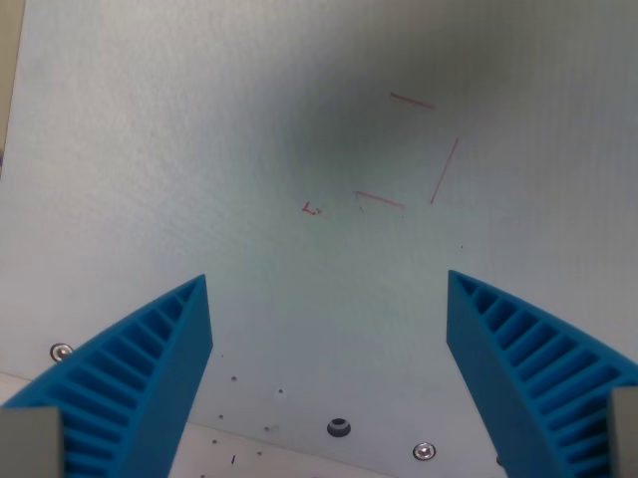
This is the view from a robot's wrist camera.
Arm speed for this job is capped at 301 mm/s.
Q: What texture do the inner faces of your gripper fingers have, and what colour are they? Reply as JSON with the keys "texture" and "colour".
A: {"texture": "ridged", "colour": "blue"}
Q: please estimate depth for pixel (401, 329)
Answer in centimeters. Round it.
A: 44 centimetres
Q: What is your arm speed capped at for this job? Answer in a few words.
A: 301 mm/s
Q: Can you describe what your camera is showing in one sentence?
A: A pale, scuffed flat surface with a few thin red marks and some round fittings and small dark holes near its lower edge, seen between two blue ridged gripper fingers.
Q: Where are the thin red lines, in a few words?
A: On the pale flat surface
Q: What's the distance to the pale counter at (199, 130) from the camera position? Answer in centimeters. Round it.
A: 38 centimetres
